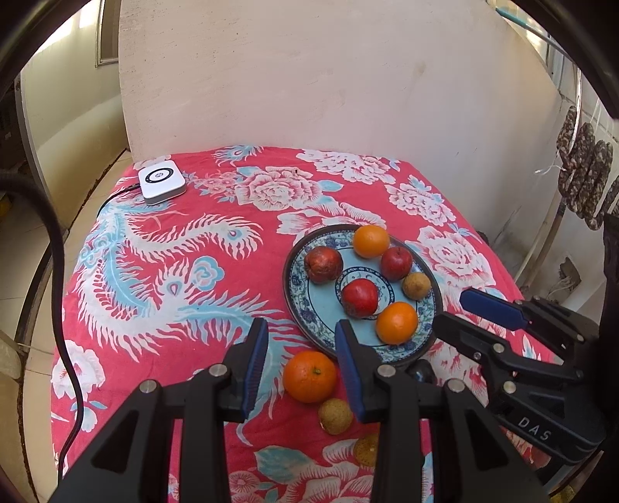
<question>Is the width of the dark red fruit located at (323, 265) larger than 1 cm?
[a] No
[b] Yes</question>
<answer>b</answer>
<question>Going by the photo, to move the red floral cloth located at (174, 271) to where the dark red fruit located at (323, 265) is, would you go right or left?
[a] right
[b] left</question>
<answer>a</answer>
<question>I'm trying to figure out the layout here. Is the red floral cloth located at (174, 271) on the left or the right of the blue-patterned plate located at (298, 305) in the photo?
[a] right
[b] left</question>
<answer>b</answer>
<question>To get the small tan fruit located at (416, 285) over to the red floral cloth located at (174, 271), would it have to go right or left in the image?
[a] left
[b] right</question>
<answer>a</answer>
